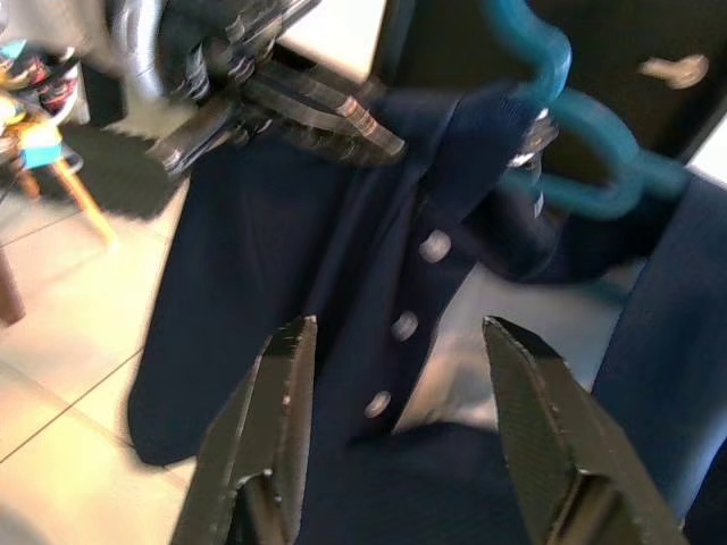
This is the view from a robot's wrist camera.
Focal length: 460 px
If I'm looking through this camera, how far away is the surface at (x=671, y=65)? Answer: Roughly 36.7 inches.
If I'm looking through this camera, how far away is the surface at (x=73, y=404)? Answer: Roughly 37.5 inches.
If I'm looking through this camera, how far away is the surface at (x=678, y=85)? Answer: Roughly 37.0 inches.
If I'm looking through this camera, how far away is the surface at (x=270, y=412)? Answer: Roughly 3.0 inches.
If I'm looking through this camera, how far away is the surface at (x=256, y=516)? Answer: Roughly 2.6 inches.
If I'm looking through this camera, how far away is the surface at (x=260, y=491)? Answer: Roughly 2.6 inches.
